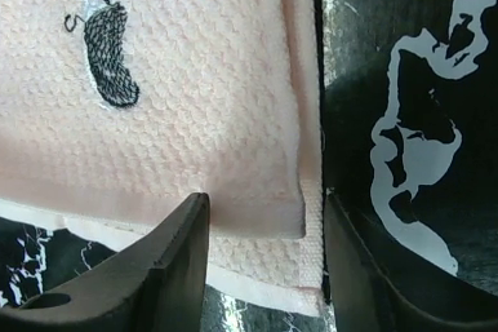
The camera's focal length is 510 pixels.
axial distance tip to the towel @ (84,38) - 2 in
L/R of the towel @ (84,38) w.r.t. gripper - left
